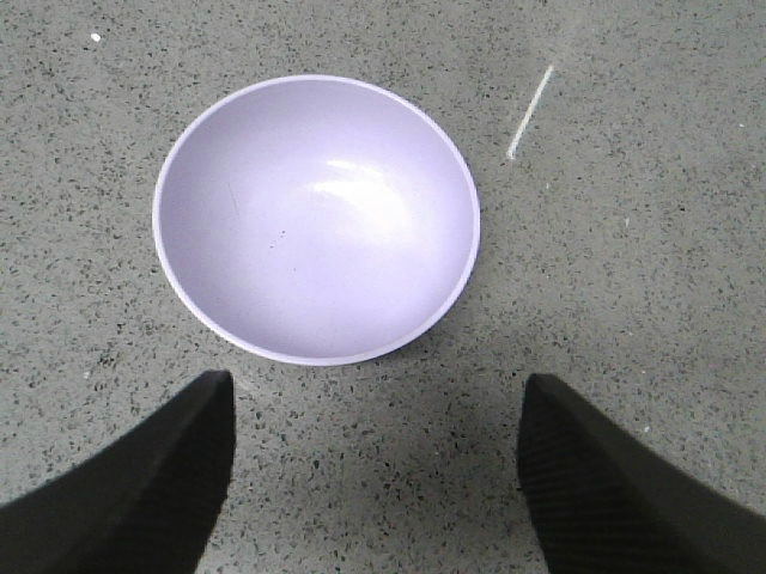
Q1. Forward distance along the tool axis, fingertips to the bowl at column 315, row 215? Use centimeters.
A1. 18.4 cm forward.

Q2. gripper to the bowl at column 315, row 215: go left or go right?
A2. It's left for the bowl at column 315, row 215.

